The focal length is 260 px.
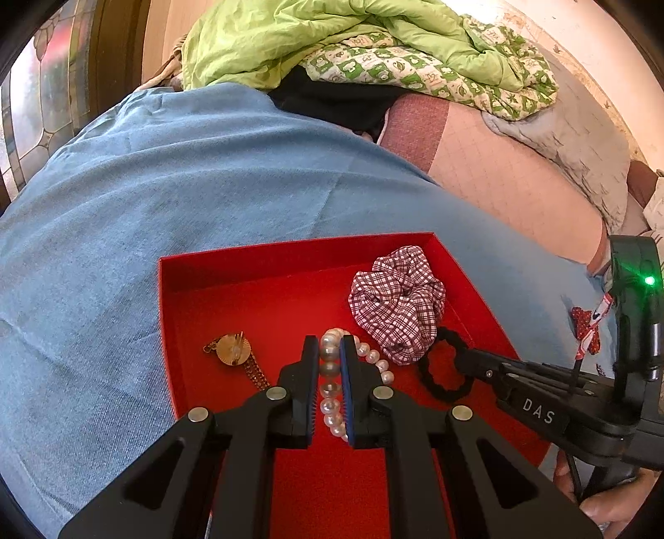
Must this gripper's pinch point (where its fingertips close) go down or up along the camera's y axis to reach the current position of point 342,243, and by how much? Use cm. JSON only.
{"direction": "up", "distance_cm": 6.0}

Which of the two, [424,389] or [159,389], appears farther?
[424,389]

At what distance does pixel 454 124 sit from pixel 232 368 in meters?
0.527

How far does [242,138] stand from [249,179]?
0.086m

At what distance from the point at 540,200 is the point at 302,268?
590 mm

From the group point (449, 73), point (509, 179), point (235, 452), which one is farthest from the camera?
point (509, 179)

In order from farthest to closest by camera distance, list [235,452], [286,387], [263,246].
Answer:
[263,246] > [286,387] > [235,452]

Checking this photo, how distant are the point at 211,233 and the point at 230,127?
0.622 feet

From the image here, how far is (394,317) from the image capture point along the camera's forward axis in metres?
0.161

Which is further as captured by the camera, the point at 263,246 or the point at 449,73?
the point at 449,73

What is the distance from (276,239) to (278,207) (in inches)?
1.76

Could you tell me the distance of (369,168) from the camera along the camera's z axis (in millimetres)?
360

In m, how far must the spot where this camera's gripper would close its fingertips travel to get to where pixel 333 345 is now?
0.011

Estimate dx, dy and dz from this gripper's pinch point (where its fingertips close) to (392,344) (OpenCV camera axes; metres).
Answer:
(0.040, 0.008, 0.027)

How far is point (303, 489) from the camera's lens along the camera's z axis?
0.337 ft

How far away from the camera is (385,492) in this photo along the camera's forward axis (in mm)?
109

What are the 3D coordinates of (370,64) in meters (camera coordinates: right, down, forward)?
(0.073, -0.391, 0.343)

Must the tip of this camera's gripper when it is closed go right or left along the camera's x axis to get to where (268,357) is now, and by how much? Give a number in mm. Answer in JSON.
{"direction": "left", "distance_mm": 38}

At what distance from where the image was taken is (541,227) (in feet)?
1.510

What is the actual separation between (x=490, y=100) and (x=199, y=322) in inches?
23.46

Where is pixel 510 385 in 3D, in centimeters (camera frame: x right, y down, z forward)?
(9.5, 5.7, 10.1)

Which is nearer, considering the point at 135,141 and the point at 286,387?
the point at 286,387

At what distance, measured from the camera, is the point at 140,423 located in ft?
0.311

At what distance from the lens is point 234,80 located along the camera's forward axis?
13.19 inches

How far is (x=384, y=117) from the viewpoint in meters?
0.448

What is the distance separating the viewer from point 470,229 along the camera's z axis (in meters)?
0.351

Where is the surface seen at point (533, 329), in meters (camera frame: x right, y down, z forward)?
(0.262, 0.068, 0.248)
